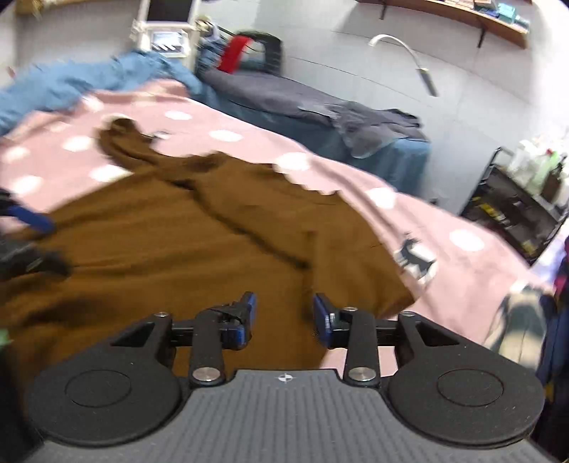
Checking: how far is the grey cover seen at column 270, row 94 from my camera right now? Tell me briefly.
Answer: 45.3 in or so.
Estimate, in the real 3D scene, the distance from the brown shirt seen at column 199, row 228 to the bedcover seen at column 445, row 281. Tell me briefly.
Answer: Estimated: 12.5 in.
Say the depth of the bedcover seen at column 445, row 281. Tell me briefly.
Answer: Somewhere near 11.6 in.
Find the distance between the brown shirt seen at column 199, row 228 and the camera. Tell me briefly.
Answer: 12.0 in, roughly.
